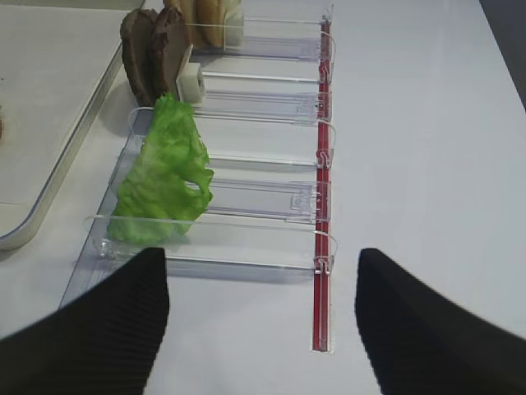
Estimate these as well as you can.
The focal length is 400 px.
| the red strip located at <324, 205> left or right of hand | right |
| the red strip located at <324, 205> offset from the gripper tips along pointing direction | 20cm |
